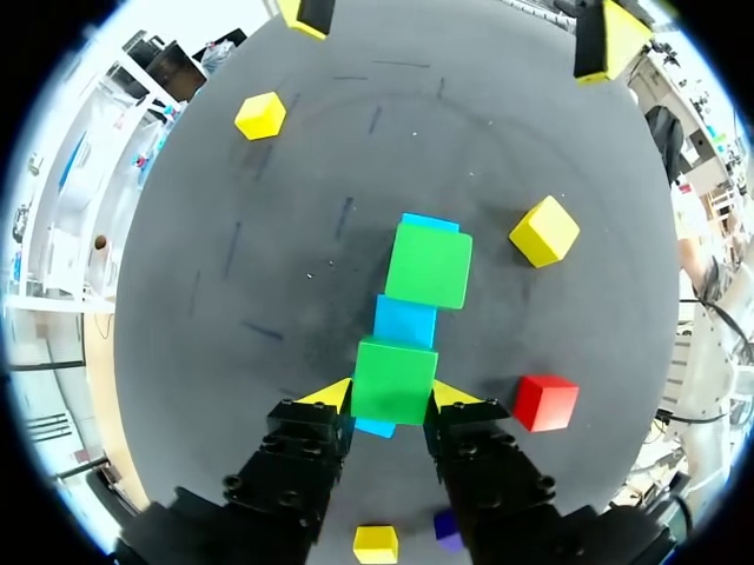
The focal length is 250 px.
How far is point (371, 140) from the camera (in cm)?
16.2
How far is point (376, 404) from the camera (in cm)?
8.7
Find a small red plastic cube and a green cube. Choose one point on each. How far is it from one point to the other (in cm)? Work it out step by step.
Small red plastic cube: at (546, 400), depth ≈ 11.2 cm
Green cube: at (430, 259), depth ≈ 9.2 cm
Difference in the image plane ≈ 10.7 cm
Depth difference = 11.2 - 9.2 = 2.0 cm
Straight-line distance = √(difference in the image plane² + depth difference²) = √(10.7² + 2.0²) = 10.9 cm
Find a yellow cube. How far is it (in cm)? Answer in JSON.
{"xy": [546, 234], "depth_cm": 11.9}
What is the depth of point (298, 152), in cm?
16.5
